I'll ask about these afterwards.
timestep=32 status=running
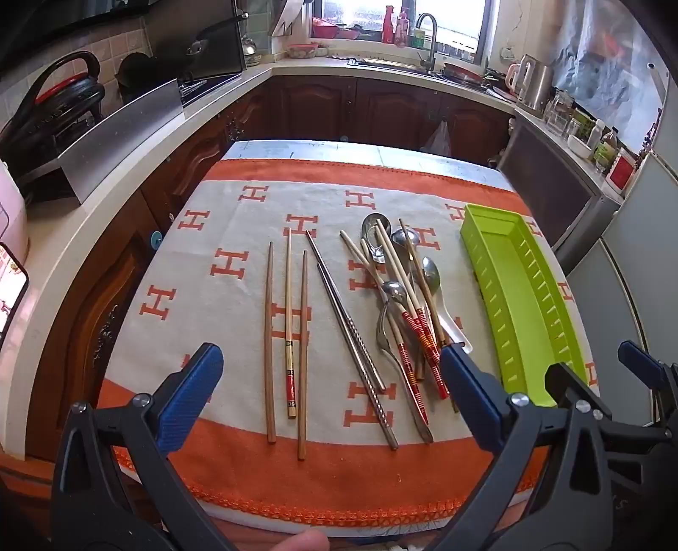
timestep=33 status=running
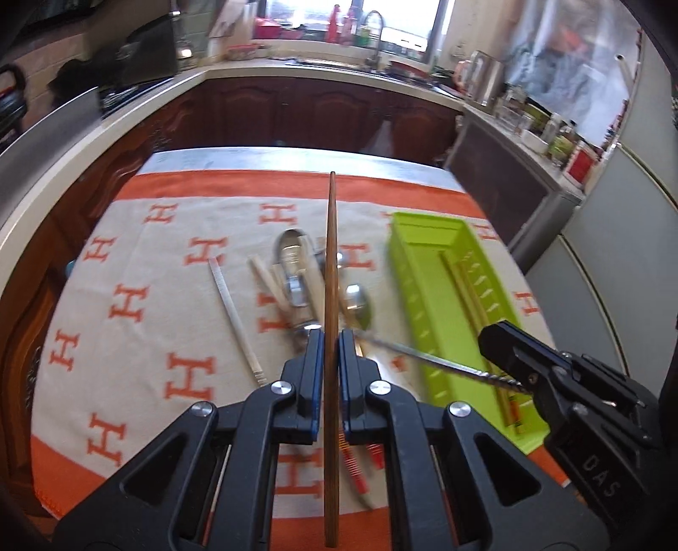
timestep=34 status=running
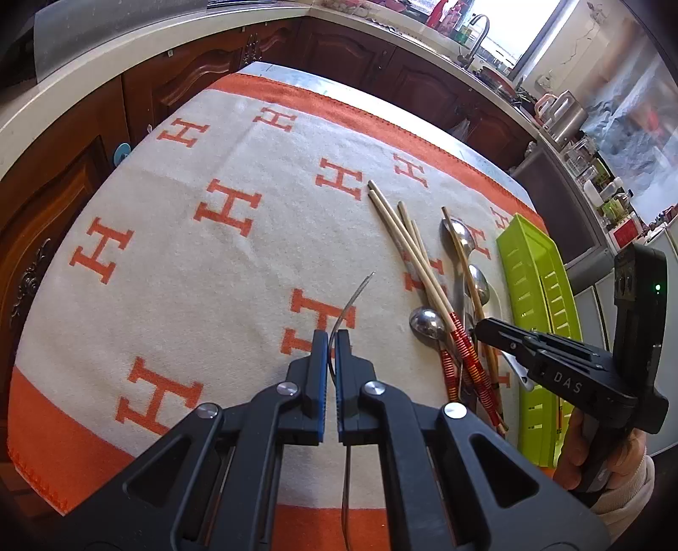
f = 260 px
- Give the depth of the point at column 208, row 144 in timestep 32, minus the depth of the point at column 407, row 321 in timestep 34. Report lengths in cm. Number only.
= 36.7
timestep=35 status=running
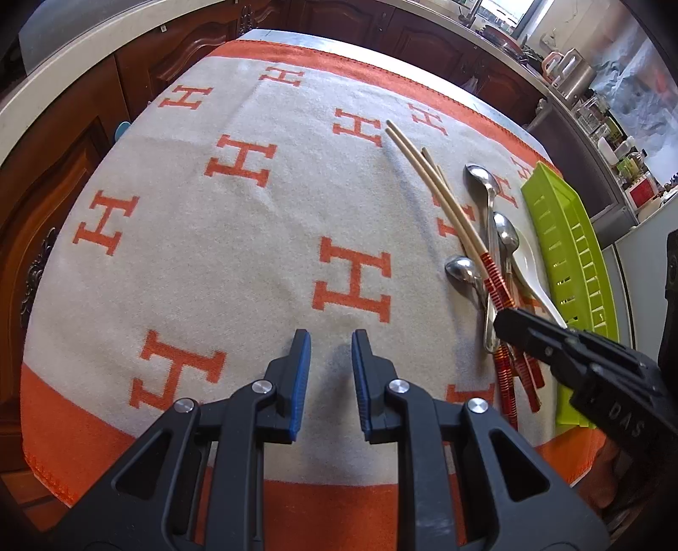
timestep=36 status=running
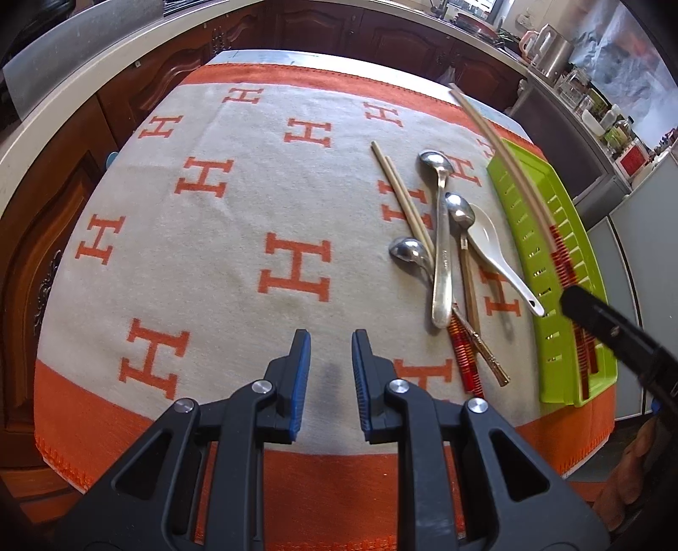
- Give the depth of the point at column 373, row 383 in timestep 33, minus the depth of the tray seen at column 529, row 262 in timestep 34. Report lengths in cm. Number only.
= -15.0
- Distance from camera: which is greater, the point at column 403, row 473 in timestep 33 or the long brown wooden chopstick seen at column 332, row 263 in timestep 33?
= long brown wooden chopstick seen at column 332, row 263 in timestep 33
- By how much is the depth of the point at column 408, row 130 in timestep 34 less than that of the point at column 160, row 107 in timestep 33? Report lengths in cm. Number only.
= 11.3
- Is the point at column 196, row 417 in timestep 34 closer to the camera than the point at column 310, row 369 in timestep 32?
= Yes.
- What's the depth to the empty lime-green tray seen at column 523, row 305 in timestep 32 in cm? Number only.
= 28.9
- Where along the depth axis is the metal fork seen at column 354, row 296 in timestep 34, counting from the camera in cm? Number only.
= 18.6
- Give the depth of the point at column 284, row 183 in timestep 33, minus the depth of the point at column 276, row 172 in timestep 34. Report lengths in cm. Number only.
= 16.6
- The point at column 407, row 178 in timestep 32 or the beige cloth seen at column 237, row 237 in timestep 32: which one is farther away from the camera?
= point at column 407, row 178 in timestep 32
